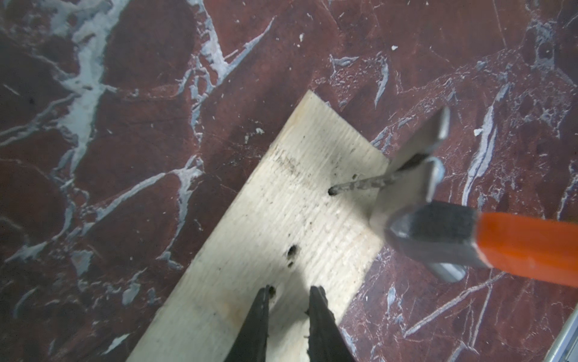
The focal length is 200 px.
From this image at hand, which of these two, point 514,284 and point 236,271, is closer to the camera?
point 236,271

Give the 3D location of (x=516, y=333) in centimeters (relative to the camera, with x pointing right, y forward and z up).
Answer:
(20.5, 18.3, -13.0)

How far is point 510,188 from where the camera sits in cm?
18.2

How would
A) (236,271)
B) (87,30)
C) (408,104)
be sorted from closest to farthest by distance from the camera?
(236,271) → (87,30) → (408,104)

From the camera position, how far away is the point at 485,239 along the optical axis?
65 millimetres

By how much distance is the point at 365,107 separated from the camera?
0.154 m

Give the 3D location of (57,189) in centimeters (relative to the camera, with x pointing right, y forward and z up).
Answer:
(-13.0, 11.4, -0.5)

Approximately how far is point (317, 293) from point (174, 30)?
161 mm

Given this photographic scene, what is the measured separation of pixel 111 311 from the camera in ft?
0.391

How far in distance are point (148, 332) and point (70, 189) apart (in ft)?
0.293

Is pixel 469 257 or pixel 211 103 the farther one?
pixel 211 103

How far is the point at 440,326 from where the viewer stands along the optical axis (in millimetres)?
167

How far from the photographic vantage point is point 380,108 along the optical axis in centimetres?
15.6

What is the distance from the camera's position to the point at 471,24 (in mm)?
175

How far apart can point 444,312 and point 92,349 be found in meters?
0.247

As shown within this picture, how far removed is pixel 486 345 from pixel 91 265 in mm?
305

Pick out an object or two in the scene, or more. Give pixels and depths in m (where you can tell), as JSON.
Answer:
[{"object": "nail", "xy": [360, 185]}, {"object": "wooden board", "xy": [281, 235], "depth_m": 0.099}]

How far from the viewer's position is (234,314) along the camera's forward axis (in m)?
0.093
